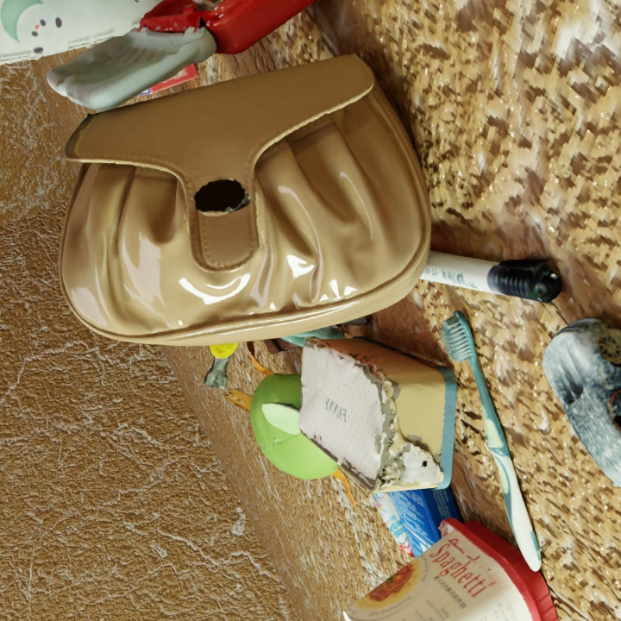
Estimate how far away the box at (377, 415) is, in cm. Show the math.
Edge pixels: (299, 415), (455, 415)
Real span ≈ 11.7 cm
Apparent span = 455 - 299 = 156 px
Focal length ≈ 790 px
Depth = focal length × real span / apparent span = 790 × 11.7 / 156 = 59.2 cm
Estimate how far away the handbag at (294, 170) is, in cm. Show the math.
Edge pixels: (66, 214), (430, 214)
Real span ≈ 20.0 cm
Apparent span = 430 - 66 = 364 px
Depth = focal length × real span / apparent span = 790 × 20.0 / 364 = 43.4 cm
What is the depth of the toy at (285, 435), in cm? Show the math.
Edge pixels: (248, 342), (354, 505)
Real span ≈ 21.1 cm
Apparent span = √((354 - 248)² + (505 - 342)²) = 194 px
Depth = focal length × real span / apparent span = 790 × 21.1 / 194 = 85.9 cm
